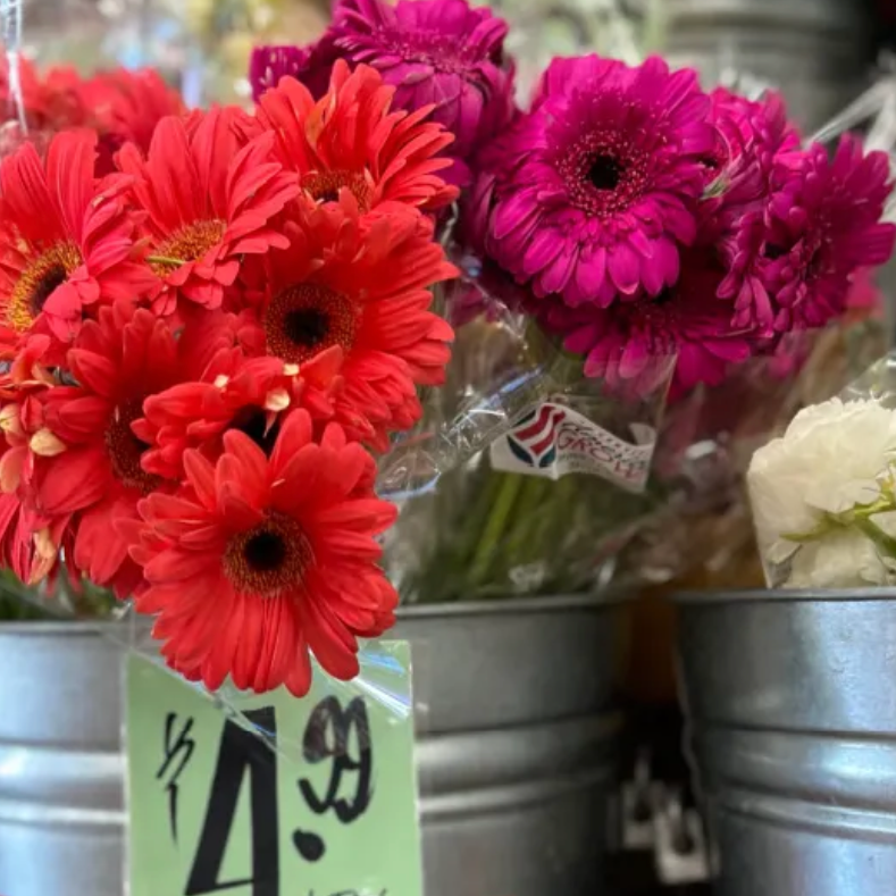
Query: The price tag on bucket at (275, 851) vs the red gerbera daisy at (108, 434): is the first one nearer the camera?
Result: No.
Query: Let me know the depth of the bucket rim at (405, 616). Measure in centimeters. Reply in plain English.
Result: It's 89.4 cm away.
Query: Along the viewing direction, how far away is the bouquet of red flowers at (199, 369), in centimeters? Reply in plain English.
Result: Around 76.0 cm.
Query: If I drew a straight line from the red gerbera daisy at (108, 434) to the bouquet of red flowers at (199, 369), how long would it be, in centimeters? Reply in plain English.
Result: Roughly 3.8 cm in a straight line.
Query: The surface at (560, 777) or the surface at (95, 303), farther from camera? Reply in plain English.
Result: The surface at (560, 777) sits farther back.
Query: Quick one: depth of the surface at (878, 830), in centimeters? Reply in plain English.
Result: Maybe 84.3 cm.
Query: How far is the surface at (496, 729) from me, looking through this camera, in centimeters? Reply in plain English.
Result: That's 93.5 cm.
